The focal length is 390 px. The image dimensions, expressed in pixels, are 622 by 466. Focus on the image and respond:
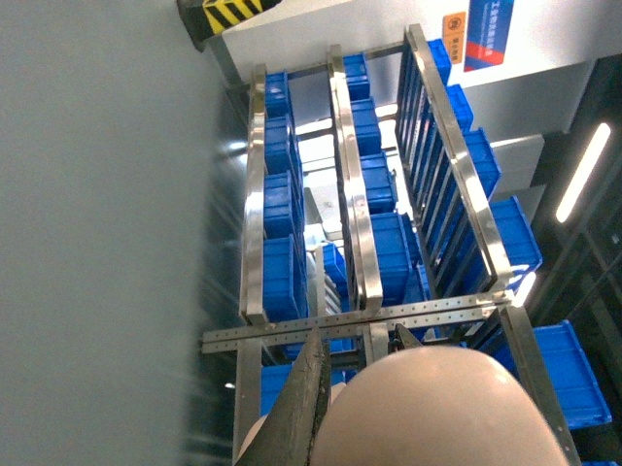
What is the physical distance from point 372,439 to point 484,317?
69.52 inches

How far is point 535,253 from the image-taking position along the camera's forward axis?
5.397ft

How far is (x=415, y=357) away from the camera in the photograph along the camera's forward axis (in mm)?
71

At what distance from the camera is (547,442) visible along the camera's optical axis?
0.198 feet

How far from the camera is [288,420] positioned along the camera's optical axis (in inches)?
2.68

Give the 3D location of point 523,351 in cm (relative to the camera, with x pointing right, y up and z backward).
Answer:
(76.8, -42.3, -147.3)

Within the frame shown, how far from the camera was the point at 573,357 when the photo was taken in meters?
1.438

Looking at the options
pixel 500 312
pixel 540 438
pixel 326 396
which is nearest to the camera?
pixel 540 438

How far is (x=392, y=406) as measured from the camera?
6.4 cm

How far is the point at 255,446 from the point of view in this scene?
0.063 meters

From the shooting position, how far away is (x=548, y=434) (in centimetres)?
6.4

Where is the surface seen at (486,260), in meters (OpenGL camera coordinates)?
(0.709, -0.084, -1.670)

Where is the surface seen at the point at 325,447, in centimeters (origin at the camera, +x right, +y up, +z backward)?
(0.1, -3.5, -6.6)

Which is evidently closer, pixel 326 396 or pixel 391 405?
pixel 391 405

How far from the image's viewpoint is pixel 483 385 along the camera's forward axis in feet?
0.211

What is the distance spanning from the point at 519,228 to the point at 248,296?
127.0 cm

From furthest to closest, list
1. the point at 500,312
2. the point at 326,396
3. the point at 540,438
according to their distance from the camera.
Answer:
the point at 500,312, the point at 326,396, the point at 540,438

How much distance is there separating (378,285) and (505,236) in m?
0.623

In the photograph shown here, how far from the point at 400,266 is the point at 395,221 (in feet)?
0.809

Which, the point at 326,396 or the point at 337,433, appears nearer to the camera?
the point at 337,433

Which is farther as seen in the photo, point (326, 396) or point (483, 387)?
point (326, 396)
